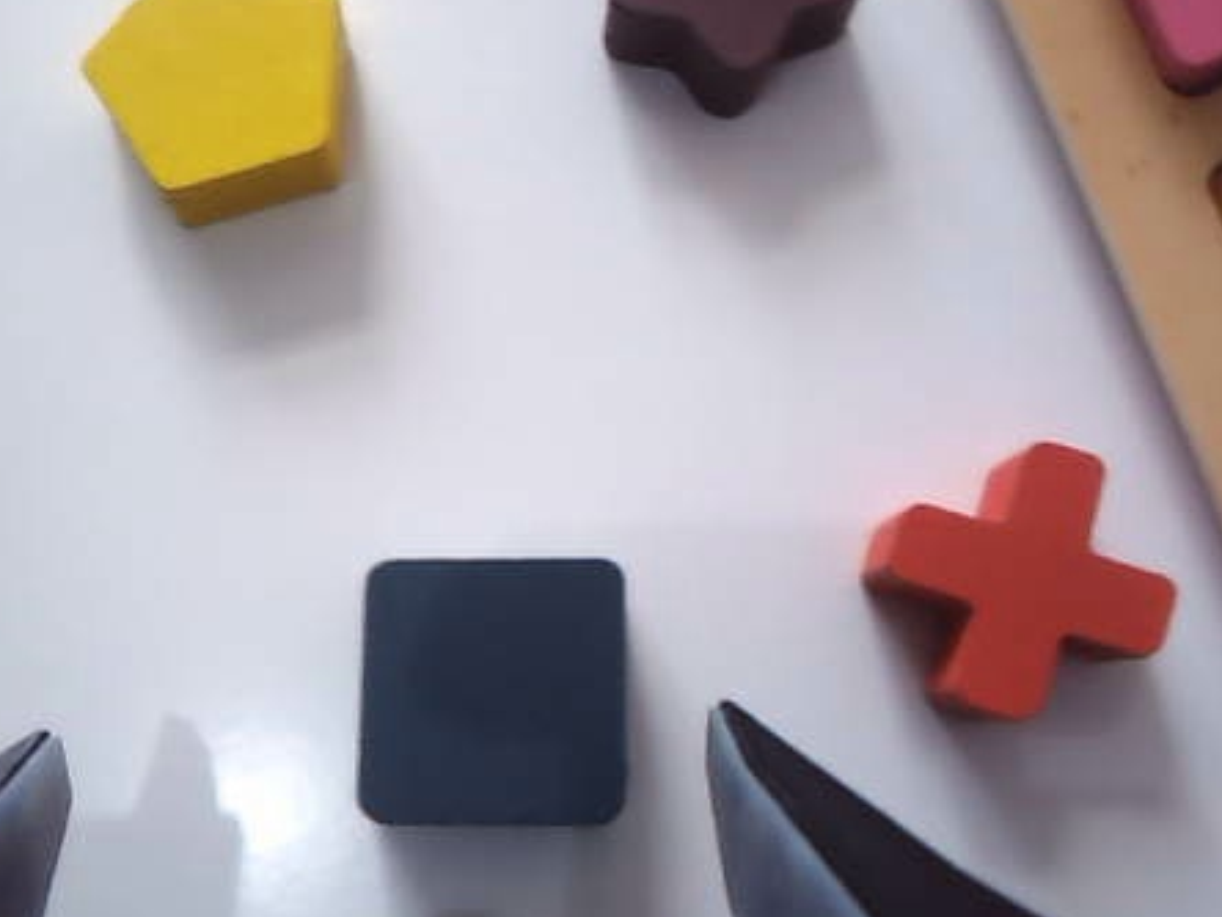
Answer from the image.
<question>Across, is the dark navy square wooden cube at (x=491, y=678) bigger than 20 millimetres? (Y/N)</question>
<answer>Y</answer>
